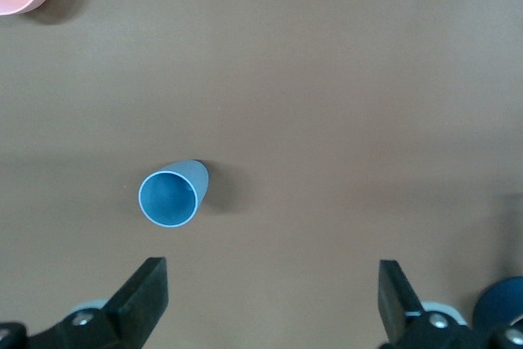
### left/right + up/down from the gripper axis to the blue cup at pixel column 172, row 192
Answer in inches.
It's 6.9 inches left and 2.6 inches down in the gripper's frame.

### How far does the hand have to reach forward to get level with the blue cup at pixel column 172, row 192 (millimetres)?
Estimated 369 millimetres.

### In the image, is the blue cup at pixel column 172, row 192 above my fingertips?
Yes.

